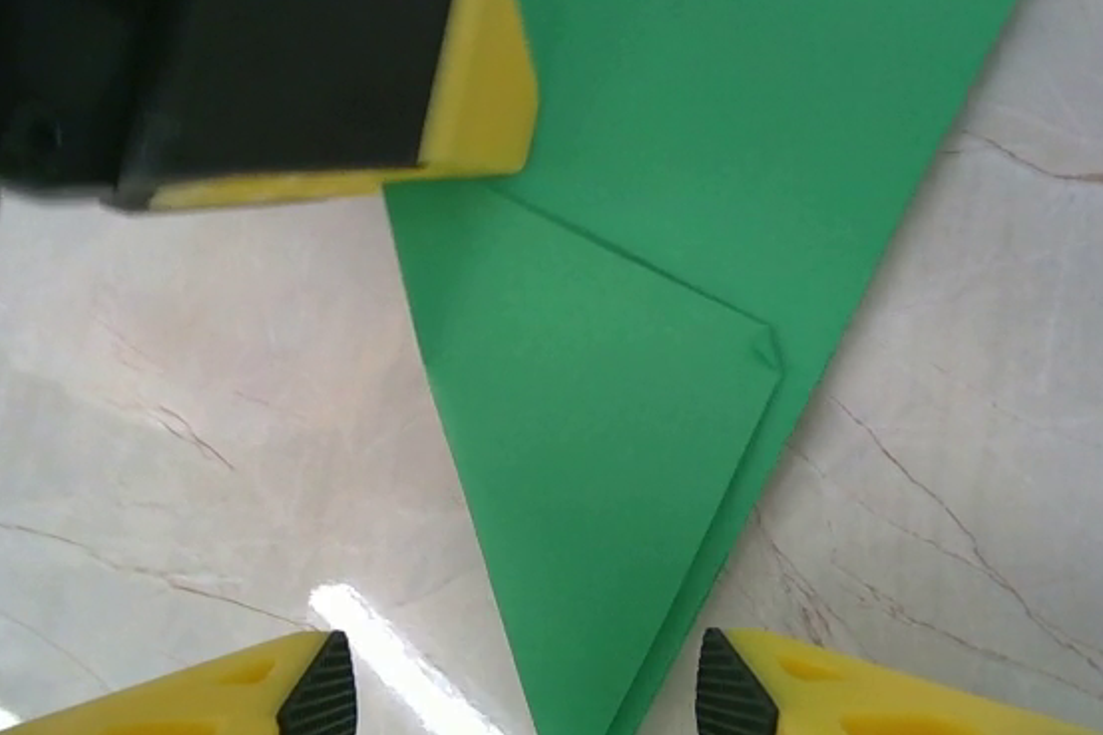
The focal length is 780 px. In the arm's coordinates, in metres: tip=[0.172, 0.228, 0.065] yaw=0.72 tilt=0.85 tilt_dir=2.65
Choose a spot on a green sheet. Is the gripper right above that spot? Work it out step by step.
Green sheet: pixel (757, 64)
Spot straight below the gripper: (629, 659)
Offset right in the picture ~ 0.034 m
Offset up in the picture ~ 0.110 m
Picture right, in the arm's axes = (cos(yaw), sin(yaw)) = (cos(0.72), sin(0.72)) = (0.752, 0.659)
Picture up, in the arm's axes = (-sin(yaw), cos(yaw)) = (-0.659, 0.752)
Move = offset right * picture right + offset up * picture up = 0.034 * (0.752, 0.659) + 0.110 * (-0.659, 0.752) = (-0.047, 0.105) m
Target = tip + move = (0.172, 0.228) + (-0.047, 0.105) = (0.125, 0.333) m
Distance to move = sqrt((-0.047)**2 + 0.105**2) = 0.115 m
Lined up (within 0.02 m)? 0.115 >= 0.02, so no
